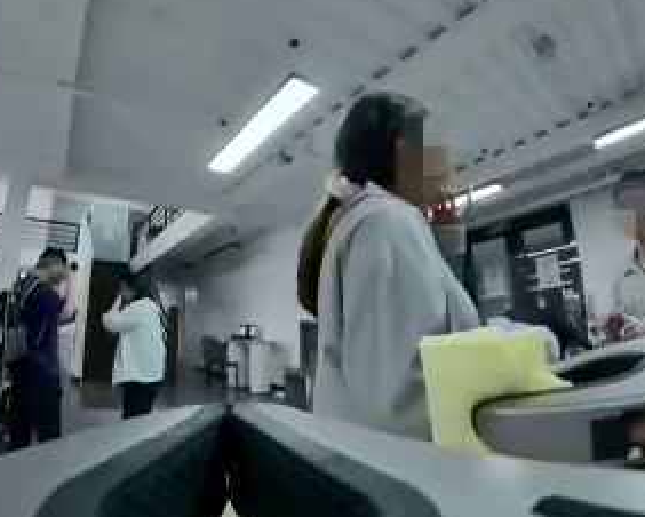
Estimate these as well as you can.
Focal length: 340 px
Please report the distance between the lens and point (44,239).
Answer:
Point (44,239) sits about 362cm away.
Please report the distance between the lens and point (502,138).
Answer:
Point (502,138) sits about 336cm away.
Please report the distance between the lens and point (451,433).
Answer:
Point (451,433) sits about 19cm away.
